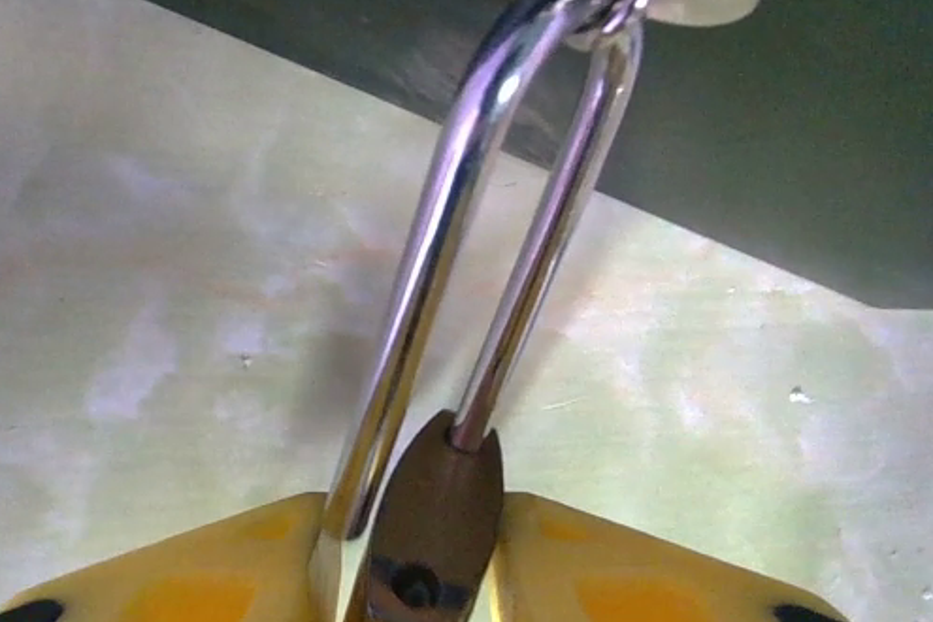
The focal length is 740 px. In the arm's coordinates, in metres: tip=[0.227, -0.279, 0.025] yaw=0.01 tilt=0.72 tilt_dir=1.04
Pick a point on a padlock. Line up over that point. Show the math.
Padlock: pixel (434, 524)
Going straight down, the gripper lands at: (413, 483)
Error right in the picture ≈ -0.004 m
Error up in the picture ≈ -0.002 m
Picture right, in the arm's axes = (cos(yaw), sin(yaw)) = (cos(0.01), sin(0.01)) = (1.000, 0.010)
Picture up, in the arm's axes = (-sin(yaw), cos(yaw)) = (-0.010, 1.000)
Move = error right × picture right + error up × picture up = -0.004 × (1.000, 0.010) + (-0.002) × (-0.010, 1.000) = (-0.004, -0.002) m
New position = tip + move = (0.227, -0.279) + (-0.004, -0.002) = (0.223, -0.281) m
Distance to move = √((-0.004)² + (-0.002)²) = 0.004 m
Lined up before the move (within 0.02 m)? 0.004 < 0.02, so yes
